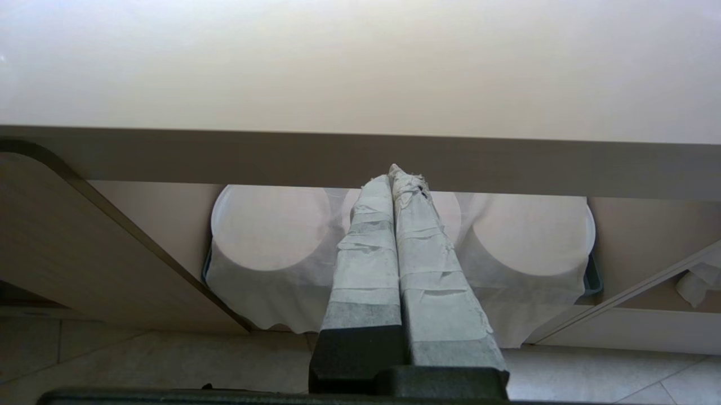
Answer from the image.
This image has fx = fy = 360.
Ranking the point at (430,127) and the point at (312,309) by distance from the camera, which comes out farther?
the point at (312,309)

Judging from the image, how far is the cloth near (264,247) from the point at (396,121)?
~48cm

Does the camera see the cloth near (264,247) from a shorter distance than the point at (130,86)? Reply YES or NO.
NO

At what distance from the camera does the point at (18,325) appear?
~109cm

